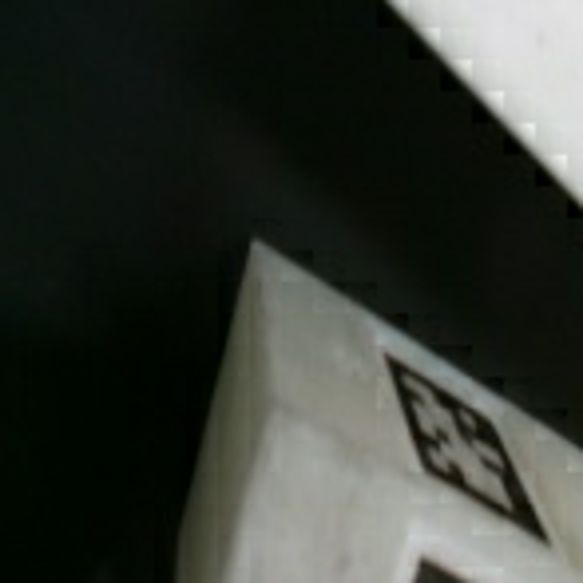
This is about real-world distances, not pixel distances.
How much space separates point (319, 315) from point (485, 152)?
0.109ft

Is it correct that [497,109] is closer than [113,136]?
Yes

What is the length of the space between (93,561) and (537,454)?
68 millimetres

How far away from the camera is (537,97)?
59mm

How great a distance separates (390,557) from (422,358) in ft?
0.09

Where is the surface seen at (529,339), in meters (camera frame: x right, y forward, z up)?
(0.039, 0.100, -0.004)

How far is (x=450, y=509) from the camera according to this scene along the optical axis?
72mm

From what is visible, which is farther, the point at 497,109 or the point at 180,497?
the point at 180,497

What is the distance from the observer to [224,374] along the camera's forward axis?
91 mm

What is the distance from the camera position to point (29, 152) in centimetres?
8.5

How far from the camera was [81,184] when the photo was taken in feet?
0.28

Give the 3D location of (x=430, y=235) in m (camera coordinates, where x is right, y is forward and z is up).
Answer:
(0.021, 0.094, 0.005)

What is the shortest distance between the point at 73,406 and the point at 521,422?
6.9 centimetres

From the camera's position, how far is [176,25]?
0.274ft

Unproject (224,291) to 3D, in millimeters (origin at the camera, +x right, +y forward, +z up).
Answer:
(-10, 92, 0)

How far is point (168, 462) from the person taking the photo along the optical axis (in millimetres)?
96

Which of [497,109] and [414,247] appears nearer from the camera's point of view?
[497,109]

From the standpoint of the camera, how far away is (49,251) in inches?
3.45

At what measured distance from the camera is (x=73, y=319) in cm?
9.0

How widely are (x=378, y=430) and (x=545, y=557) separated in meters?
0.02
